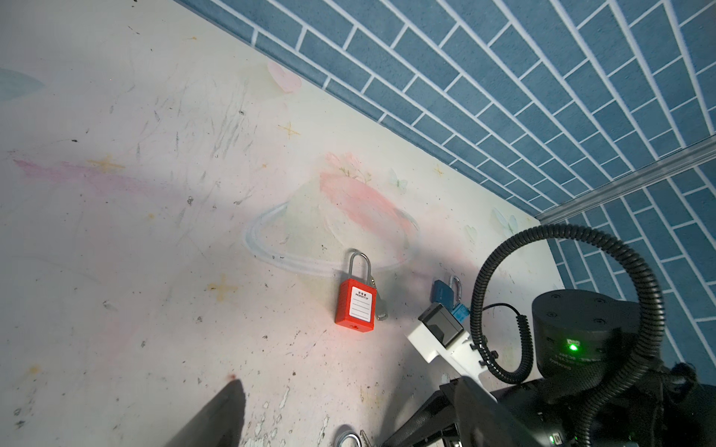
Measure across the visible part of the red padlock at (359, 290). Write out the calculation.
Physical span ≈ 4.3 cm
Edge pixels: (339, 288), (376, 293)
Apparent span = √((376 - 339)² + (293 - 288)²) = 37 px
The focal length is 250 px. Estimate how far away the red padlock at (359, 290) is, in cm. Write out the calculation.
Depth = focal length × physical span / apparent span = 250 × 4.3 / 37 = 29.1 cm
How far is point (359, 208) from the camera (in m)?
0.36
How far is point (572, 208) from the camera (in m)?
0.73
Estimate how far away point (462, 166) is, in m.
0.61
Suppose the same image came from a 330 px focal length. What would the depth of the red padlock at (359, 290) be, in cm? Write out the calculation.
Depth = focal length × physical span / apparent span = 330 × 4.3 / 37 = 38.4 cm
